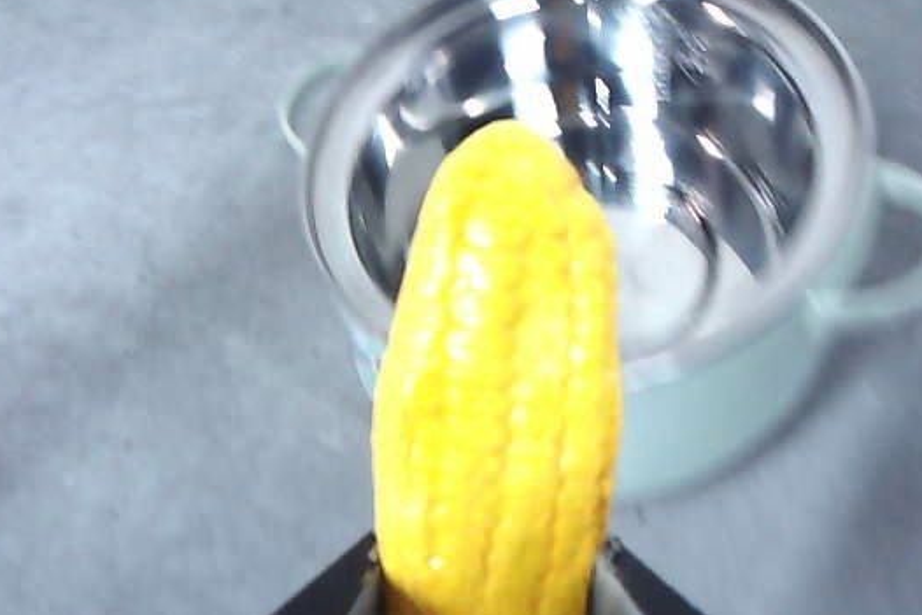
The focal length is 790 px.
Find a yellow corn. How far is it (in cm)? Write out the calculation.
Position in the image: (496, 396)
Edge pixels: (374, 468), (610, 479)
Span in the image = √((610 - 374)² + (479 - 468)²) = 236 px
Actual span ≈ 3.3 cm
Distance from the camera = focal length · actual span / span in the image = 790 · 3.3 / 236 = 11.0 cm
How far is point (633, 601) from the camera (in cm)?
10.6
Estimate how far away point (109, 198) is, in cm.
56.1
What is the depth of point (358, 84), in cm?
37.0
